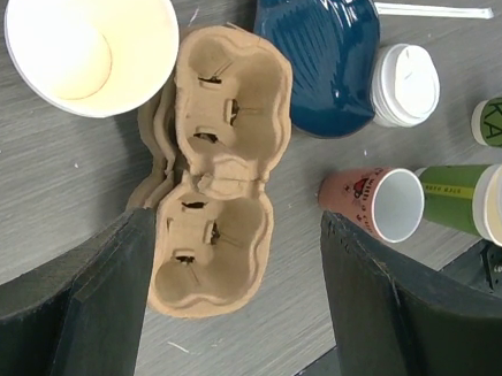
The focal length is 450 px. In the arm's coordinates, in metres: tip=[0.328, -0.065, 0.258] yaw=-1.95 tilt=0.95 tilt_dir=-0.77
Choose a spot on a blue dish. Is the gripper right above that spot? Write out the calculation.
Blue dish: pixel (318, 14)
Going straight down, the gripper lands at: (94, 175)
Offset right in the picture ≈ 0.205 m
Offset up in the picture ≈ 0.152 m
Picture right, in the arm's axes = (cos(yaw), sin(yaw)) = (cos(-1.95), sin(-1.95)) = (-0.370, -0.929)
Picture up, in the arm's axes = (-sin(yaw), cos(yaw)) = (0.929, -0.370)
Move = offset right × picture right + offset up × picture up = 0.205 × (-0.370, -0.929) + 0.152 × (0.929, -0.370) = (0.065, -0.247) m
Target = tip + move = (0.328, -0.065) + (0.065, -0.247) = (0.393, -0.312) m
Length of the move = √(0.065² + (-0.247)²) = 0.255 m
Lined up (within 0.02 m)? 0.255 ≥ 0.02, so no
